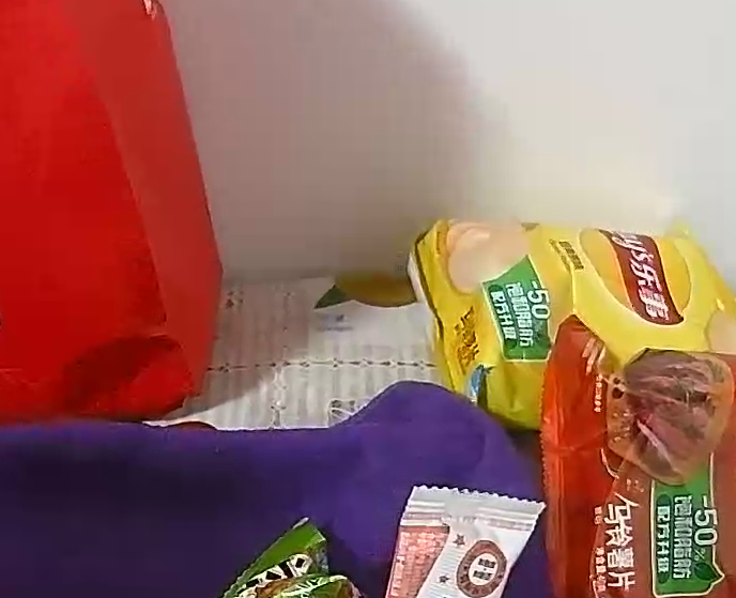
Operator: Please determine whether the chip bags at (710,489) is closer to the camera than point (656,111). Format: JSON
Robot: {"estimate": true}
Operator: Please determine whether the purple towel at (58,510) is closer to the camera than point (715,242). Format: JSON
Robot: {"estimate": true}
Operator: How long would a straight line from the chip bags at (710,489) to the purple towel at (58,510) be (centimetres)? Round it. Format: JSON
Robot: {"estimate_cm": 25}
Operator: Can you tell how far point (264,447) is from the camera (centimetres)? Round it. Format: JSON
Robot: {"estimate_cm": 24}
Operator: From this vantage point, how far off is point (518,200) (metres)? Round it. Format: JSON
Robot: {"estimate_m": 0.36}
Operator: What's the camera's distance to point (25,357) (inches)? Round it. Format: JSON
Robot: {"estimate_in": 9}
